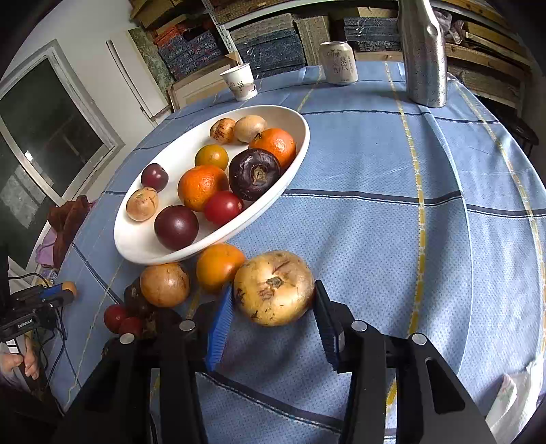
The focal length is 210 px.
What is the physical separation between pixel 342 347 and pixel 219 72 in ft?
4.805

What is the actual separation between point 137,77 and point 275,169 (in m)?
1.665

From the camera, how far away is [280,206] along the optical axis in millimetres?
182

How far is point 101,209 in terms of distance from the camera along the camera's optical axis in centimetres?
36.5

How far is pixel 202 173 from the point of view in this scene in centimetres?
16.7

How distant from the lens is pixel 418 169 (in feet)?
0.505

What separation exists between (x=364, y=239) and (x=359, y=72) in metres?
0.419

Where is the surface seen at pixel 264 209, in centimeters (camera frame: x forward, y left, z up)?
(14.7, 0.7, 1.7)

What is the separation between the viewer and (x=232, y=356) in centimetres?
12.1

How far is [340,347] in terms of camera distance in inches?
2.64

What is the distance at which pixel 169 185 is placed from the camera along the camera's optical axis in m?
0.261

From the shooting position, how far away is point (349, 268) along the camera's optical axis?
0.430ft

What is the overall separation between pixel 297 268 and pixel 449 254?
10.1 cm

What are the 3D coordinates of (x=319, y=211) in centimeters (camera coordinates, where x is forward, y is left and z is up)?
(16.6, -3.6, 1.7)

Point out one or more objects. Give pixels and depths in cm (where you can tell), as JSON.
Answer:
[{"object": "large yellow-brown fruit", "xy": [274, 288], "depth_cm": 10.2}, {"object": "tan fruit", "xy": [164, 284], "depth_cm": 13.6}, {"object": "white oval plate", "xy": [137, 243], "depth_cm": 19.5}, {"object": "silver bottle", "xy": [424, 55]}, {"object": "dark mangosteen", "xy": [254, 174], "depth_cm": 14.9}, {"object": "drink can", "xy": [339, 62], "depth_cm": 27.1}]

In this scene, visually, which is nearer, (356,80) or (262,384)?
(262,384)

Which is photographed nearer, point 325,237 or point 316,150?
point 325,237

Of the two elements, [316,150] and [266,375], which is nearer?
[266,375]
